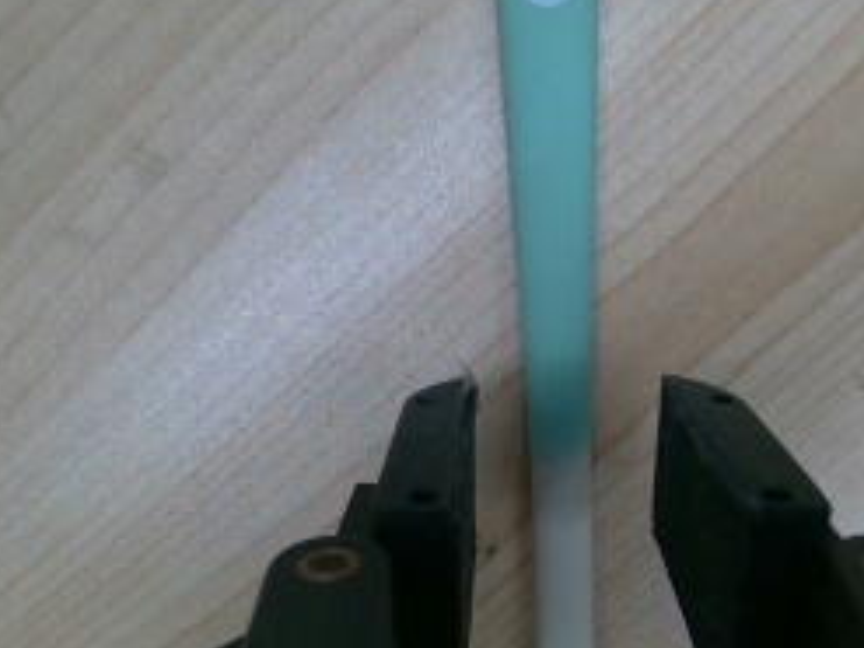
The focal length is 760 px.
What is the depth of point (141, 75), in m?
0.12
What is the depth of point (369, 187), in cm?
11.8
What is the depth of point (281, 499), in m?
0.12
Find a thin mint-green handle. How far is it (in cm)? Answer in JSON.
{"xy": [547, 239], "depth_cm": 11.4}
